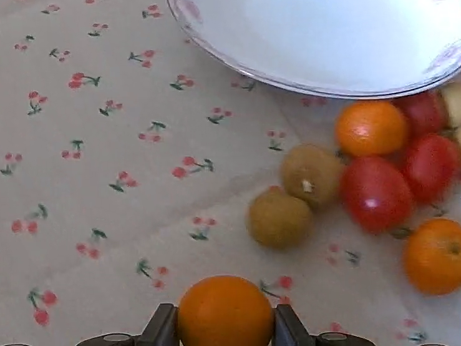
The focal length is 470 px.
Question: I'm curious how wide the brown fruit seen at (310, 172) is. I need it in millimetres. Digits only.
Answer: 27

Question: When you look at this photo, can you tell me which of the two, the small orange seen at (224, 315) or the brown fruit seen at (310, 172), is positioned farther away from the camera that took it?
Answer: brown fruit

Question: How far away does the cloth seen at (54, 163) sit from the point where this was shot? I need it in millimetres. Digits only.
Answer: 220

